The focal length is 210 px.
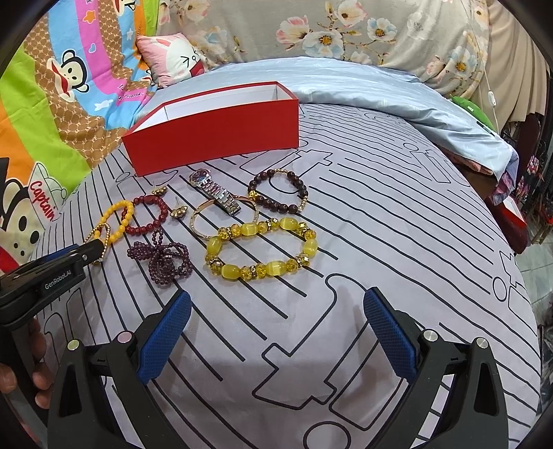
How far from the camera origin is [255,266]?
145 mm

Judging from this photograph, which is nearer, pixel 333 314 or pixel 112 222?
pixel 333 314

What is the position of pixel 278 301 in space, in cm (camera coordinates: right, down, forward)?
(0.1, 4.4, 13.2)

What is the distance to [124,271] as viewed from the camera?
0.149 m

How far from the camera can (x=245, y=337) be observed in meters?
0.116

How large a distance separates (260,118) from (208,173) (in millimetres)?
87

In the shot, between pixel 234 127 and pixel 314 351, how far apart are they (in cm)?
23.5

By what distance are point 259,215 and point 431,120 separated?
19.85 inches

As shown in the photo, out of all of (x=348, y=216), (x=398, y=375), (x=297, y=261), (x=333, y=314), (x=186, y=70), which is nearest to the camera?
(x=398, y=375)

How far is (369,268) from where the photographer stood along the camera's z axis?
142mm

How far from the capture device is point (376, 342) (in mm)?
107

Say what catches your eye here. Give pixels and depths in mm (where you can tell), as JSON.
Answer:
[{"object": "big yellow bracelet", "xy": [259, 250]}, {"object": "red box", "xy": [211, 133], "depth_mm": 226}, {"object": "thin gold bangle", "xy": [225, 219]}, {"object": "watch", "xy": [214, 192], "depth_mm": 196}]

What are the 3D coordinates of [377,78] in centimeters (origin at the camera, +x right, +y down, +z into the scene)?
(43.1, -66.1, 67.0)

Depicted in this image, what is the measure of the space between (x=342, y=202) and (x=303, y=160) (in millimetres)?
82

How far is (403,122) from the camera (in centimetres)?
36.5

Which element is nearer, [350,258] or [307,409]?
[307,409]

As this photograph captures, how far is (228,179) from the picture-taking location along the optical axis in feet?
0.732

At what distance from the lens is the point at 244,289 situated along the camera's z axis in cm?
13.9
